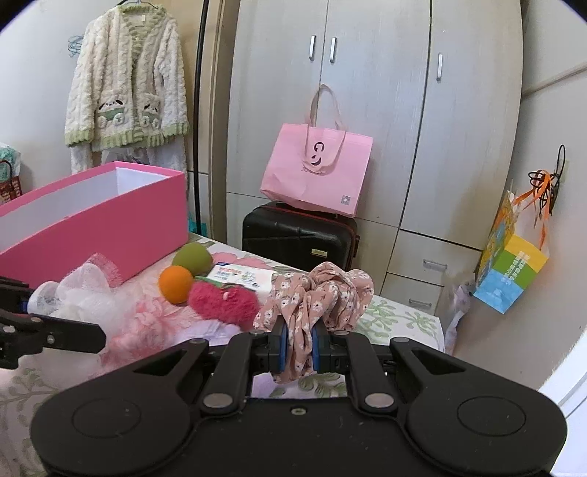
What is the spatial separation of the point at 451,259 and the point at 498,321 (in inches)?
14.41

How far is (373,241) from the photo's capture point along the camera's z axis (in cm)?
99.4

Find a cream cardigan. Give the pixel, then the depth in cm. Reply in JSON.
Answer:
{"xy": [128, 84], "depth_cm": 75.2}

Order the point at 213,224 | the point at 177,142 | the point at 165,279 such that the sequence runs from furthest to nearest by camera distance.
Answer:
1. the point at 213,224
2. the point at 177,142
3. the point at 165,279

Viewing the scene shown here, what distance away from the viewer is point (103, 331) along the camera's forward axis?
0.131 m

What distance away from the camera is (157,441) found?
39 mm

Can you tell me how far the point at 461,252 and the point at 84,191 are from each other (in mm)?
1121

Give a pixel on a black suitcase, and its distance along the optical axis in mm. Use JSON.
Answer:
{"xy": [297, 239], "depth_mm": 819}

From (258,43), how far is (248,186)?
1.906 feet

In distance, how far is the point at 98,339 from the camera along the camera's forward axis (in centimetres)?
12.5

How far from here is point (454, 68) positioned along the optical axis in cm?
60.7

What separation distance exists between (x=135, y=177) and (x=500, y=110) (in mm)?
1032

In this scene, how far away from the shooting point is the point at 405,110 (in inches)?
29.12

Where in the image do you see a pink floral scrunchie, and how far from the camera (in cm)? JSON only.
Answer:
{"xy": [316, 294], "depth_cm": 13.4}

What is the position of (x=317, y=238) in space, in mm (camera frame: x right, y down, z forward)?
(57, -65, 802)

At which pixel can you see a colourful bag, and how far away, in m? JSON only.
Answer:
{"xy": [514, 268], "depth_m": 0.452}

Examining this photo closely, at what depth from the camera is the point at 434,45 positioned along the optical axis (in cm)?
59.0

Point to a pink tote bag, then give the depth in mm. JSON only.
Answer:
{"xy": [316, 173], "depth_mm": 812}

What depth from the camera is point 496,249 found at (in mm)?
515

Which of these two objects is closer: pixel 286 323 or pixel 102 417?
pixel 102 417

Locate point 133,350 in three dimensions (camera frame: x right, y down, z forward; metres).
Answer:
(-0.155, 0.085, 0.216)

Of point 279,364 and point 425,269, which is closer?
point 279,364
